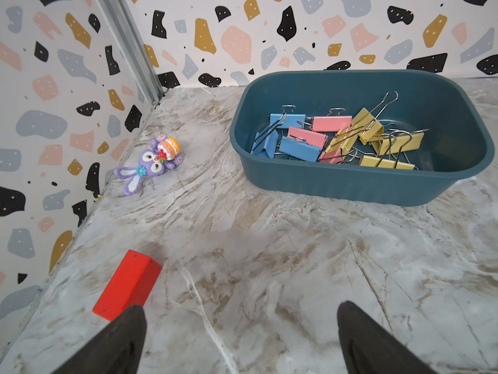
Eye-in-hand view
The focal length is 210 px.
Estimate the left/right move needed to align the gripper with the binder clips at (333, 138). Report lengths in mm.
right by 130 mm

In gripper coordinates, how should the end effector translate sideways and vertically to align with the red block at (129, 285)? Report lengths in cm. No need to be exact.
left by 10 cm and down by 7 cm

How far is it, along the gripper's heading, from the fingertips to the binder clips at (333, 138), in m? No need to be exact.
about 0.23 m

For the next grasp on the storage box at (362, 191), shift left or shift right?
right

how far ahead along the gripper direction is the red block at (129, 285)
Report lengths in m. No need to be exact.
about 0.08 m

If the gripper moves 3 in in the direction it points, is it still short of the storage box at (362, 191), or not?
yes

